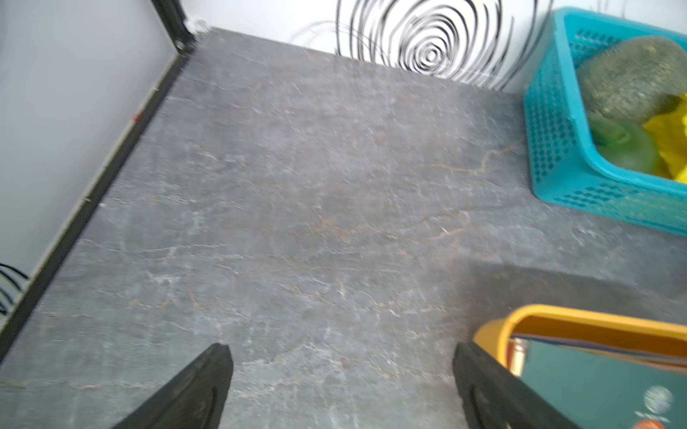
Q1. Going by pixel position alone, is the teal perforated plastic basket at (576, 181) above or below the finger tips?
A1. Above.

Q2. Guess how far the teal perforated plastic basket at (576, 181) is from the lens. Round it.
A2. 11 inches.

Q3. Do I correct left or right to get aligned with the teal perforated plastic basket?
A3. Right.

